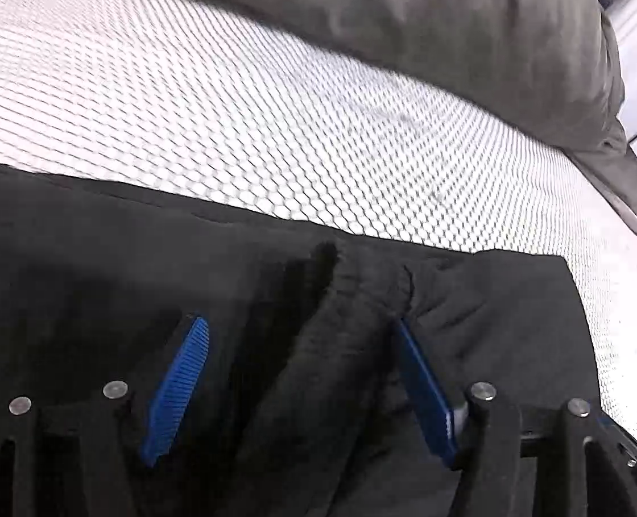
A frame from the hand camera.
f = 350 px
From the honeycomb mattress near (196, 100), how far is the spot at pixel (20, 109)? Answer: They're about 122 mm apart.
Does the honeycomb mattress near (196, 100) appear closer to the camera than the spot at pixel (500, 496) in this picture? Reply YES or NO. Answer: NO
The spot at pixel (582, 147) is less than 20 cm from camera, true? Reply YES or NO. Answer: NO
